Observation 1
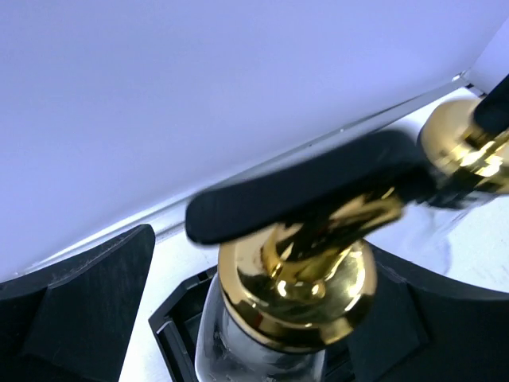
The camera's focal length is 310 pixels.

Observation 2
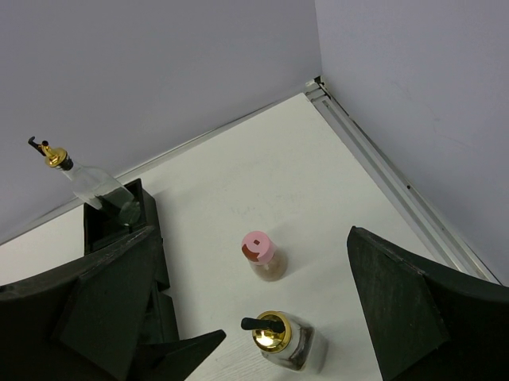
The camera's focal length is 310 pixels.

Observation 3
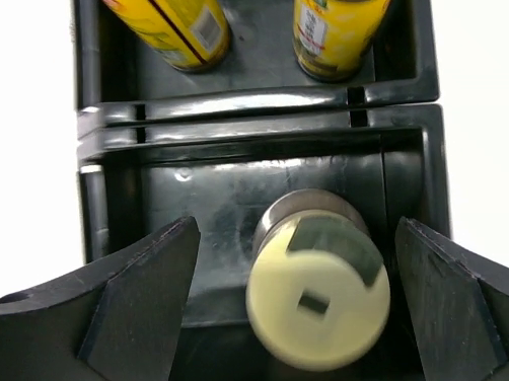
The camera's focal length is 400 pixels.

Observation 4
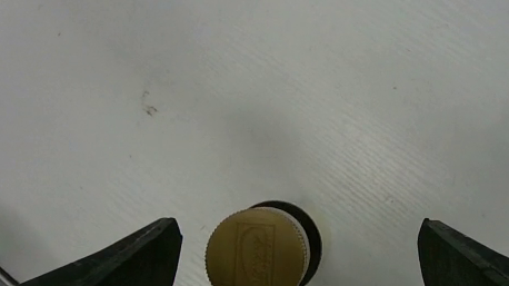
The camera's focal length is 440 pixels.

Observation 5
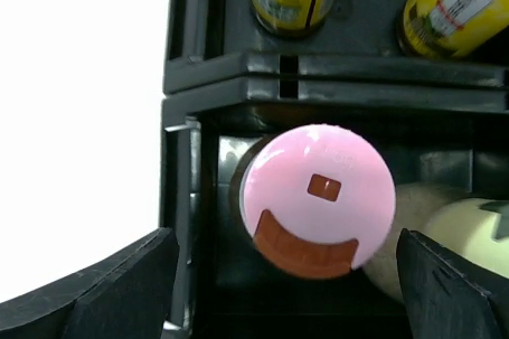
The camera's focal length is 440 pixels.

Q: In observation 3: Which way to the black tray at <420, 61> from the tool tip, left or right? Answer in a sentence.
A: Aligning the TCP with the black tray at <420, 61> requires a shift to the right.
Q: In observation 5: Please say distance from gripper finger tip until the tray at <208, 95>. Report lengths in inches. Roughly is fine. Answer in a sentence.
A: The Euclidean distance from the gripper fingertips to the tray at <208, 95> is 3 in.
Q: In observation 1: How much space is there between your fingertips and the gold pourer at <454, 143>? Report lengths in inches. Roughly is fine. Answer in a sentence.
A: Distance from the claw tips to the gold pourer at <454, 143> is estimated at 4 in.
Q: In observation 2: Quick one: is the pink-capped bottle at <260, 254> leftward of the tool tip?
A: No
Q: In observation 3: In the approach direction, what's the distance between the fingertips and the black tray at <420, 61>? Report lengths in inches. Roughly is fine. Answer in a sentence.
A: Along the tool axis, the black tray at <420, 61> sits beyond the tool tip by 2 in.
